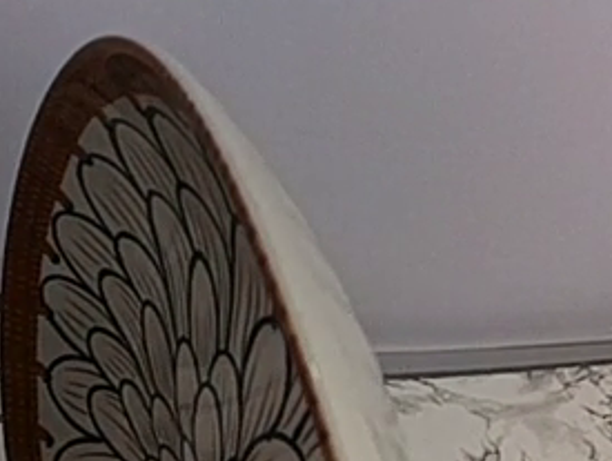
Query: I'm wondering how far point column 526, row 290 is from point column 455, row 203. I need it in centimeters.
Result: 15.2 cm
Query: Looking at this photo, what's the depth of point column 526, row 290? I need it in centimeters.
Result: 57.9 cm
Query: Determine whether point column 67, row 170 is positioned at a distance of less than 36 cm from the camera.
Result: yes
Query: At what distance from the camera does point column 581, row 208 appear? I need it in centimeters.
Result: 52.4 cm
Query: Which of point column 159, row 79 and point column 219, row 328 is at the front, depth-wise?
Result: point column 159, row 79
Query: Can you tell how far point column 455, row 203 is from the camera? I need it in centimeters.
Result: 46.7 cm
Query: Estimate the camera's range to point column 285, row 442. I need it in centimeters.
Result: 12.7 cm
